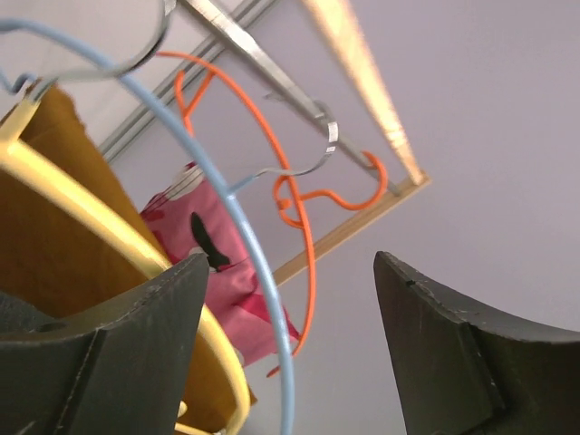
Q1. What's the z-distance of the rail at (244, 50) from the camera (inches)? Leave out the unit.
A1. 5.2

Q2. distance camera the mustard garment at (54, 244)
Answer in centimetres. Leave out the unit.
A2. 24.0

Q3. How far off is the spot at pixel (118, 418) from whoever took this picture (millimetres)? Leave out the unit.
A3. 78

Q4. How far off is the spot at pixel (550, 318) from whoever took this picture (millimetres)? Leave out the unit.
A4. 559

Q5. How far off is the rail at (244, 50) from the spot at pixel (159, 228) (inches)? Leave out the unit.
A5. 11.0

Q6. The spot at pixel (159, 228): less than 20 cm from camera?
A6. No

